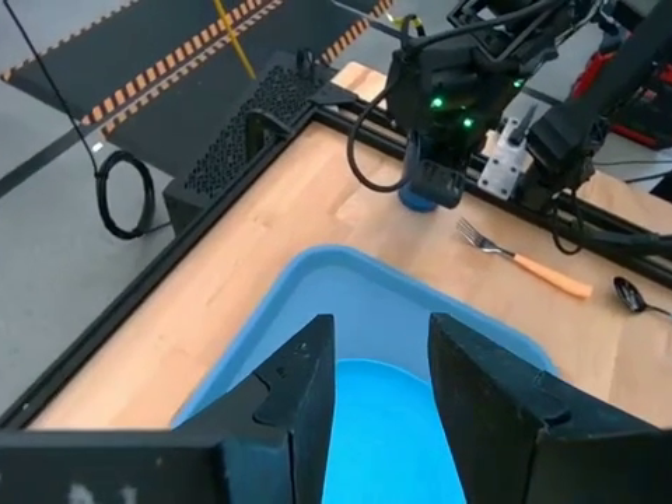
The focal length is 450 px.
farther from lens, pixel (51, 86) or pixel (286, 290) ... pixel (51, 86)
pixel (182, 70) range from camera (meters) ... 2.07
pixel (0, 266) depth estimate (meters) ... 1.46
farthest of pixel (101, 100) and pixel (136, 164) ... pixel (101, 100)
pixel (0, 266)–pixel (51, 86) distance (meters) ... 0.89
pixel (648, 144) distance to camera (meters) ... 2.06
